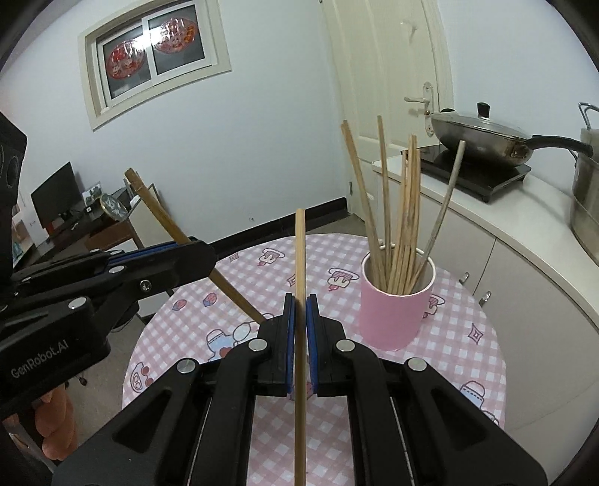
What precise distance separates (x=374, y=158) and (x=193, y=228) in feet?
4.364

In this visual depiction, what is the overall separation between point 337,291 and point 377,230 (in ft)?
1.331

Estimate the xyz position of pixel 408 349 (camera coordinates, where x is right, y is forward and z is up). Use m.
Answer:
(0.136, 0.242, -0.131)

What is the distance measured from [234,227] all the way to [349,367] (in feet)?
5.582

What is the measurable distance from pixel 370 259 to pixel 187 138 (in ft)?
4.793

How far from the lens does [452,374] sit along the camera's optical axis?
0.640 ft

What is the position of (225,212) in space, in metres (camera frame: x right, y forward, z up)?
(-0.522, 1.606, 0.226)

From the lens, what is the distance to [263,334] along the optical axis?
8.8cm

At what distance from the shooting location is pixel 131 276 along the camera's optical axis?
0.232 ft

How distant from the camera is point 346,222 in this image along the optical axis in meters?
1.778

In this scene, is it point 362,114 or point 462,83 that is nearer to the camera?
point 462,83

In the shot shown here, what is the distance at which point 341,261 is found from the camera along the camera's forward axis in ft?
1.310

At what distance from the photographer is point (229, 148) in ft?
4.578

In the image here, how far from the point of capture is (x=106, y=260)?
8.7cm

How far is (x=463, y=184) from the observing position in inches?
14.84

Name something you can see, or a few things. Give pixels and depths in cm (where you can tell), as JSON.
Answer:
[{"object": "pink cup", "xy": [393, 314], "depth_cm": 20.4}, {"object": "monitor", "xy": [56, 194]}]

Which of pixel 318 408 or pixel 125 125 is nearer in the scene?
pixel 318 408
